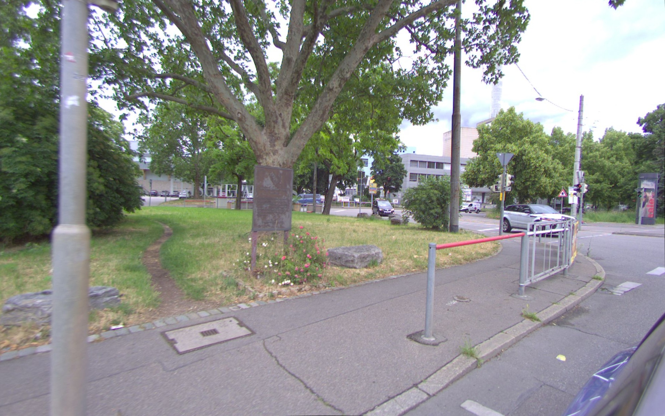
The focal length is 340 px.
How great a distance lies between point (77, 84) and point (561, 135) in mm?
65868

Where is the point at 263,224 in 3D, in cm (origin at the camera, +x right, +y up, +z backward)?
(-105, -31, -560)

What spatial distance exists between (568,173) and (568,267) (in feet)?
180

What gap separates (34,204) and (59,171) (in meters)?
0.99

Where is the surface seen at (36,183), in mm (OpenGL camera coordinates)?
(-7630, 525, -9004)

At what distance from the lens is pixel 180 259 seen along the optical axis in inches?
276

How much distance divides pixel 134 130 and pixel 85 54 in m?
13.7

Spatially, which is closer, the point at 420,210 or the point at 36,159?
the point at 36,159

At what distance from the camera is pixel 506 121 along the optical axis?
4421cm

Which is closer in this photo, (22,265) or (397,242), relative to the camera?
(22,265)

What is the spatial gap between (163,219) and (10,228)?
32.1 feet

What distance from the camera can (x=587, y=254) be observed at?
1034 centimetres

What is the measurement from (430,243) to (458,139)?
6.74 metres

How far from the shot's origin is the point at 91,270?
6.12m

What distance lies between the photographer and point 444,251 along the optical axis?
851 centimetres

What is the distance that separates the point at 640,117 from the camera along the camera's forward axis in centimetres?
4684

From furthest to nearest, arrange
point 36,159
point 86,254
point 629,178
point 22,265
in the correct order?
1. point 629,178
2. point 36,159
3. point 86,254
4. point 22,265

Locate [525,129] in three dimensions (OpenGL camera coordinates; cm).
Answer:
(2547, 928, -4431)

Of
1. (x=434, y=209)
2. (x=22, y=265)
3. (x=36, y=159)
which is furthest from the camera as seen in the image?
(x=434, y=209)

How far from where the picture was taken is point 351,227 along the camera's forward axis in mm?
15710

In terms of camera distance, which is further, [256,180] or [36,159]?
[36,159]

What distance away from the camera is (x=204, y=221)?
18.2 metres

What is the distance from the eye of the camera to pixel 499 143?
4224 centimetres
